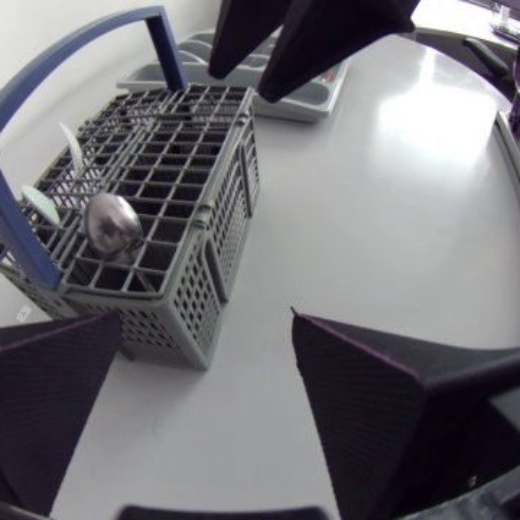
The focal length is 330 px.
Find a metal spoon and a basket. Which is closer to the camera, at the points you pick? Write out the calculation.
Metal spoon: pixel (116, 224), depth ≈ 14.9 cm
Basket: pixel (148, 202), depth ≈ 18.8 cm
Comparison: 14.9 < 18.8
Closer to the camera: metal spoon
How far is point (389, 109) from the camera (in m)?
0.440
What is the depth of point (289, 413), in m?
0.206
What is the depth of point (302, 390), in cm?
21.5
